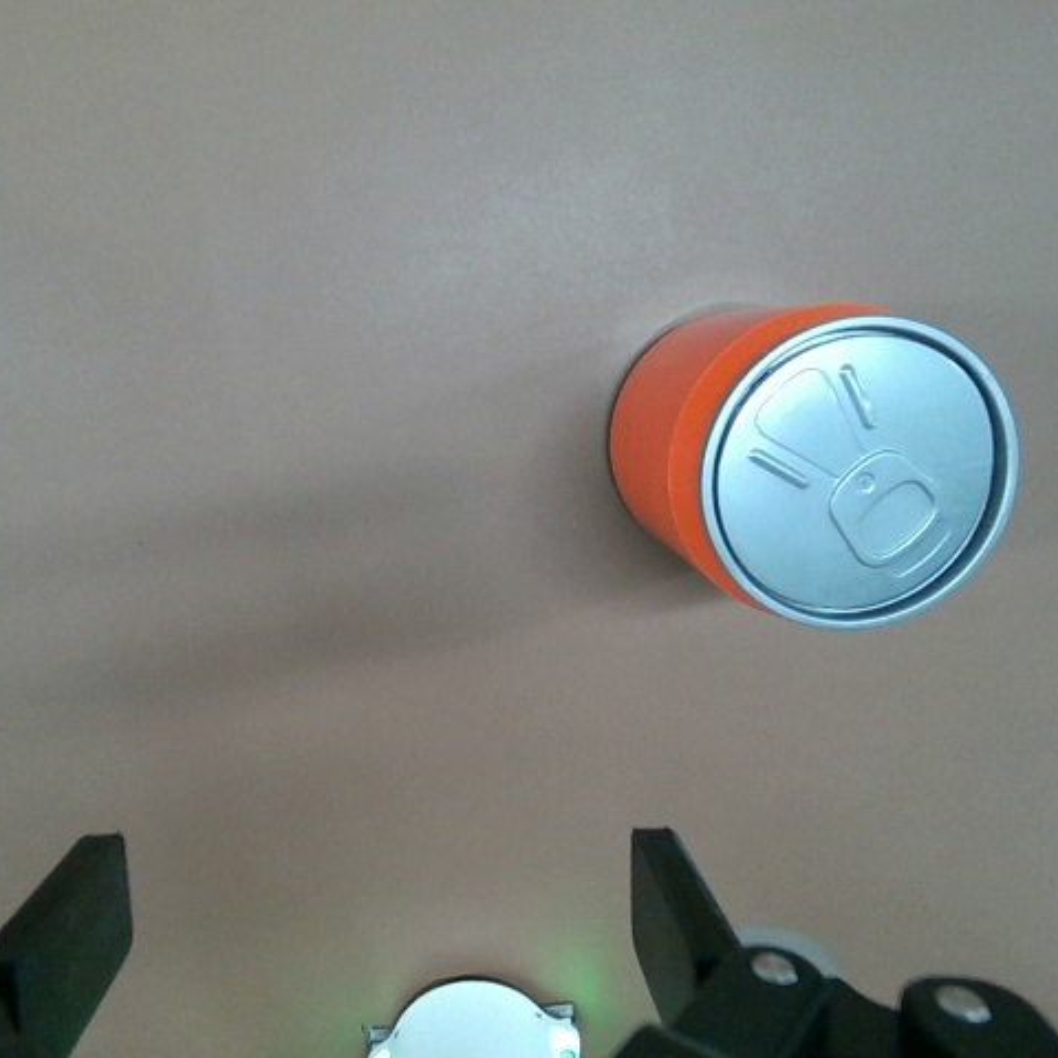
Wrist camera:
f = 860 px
Q: In this image, is the can seen at (821, 452) narrower than 3.7 inches?
A: no
Q: What depth would a depth sensor at the camera report for the can seen at (821, 452)? A rough figure will do.
A: About 17 inches.
Q: How long is the can seen at (821, 452) physically? A rough figure will do.
A: Looks like 9 inches.
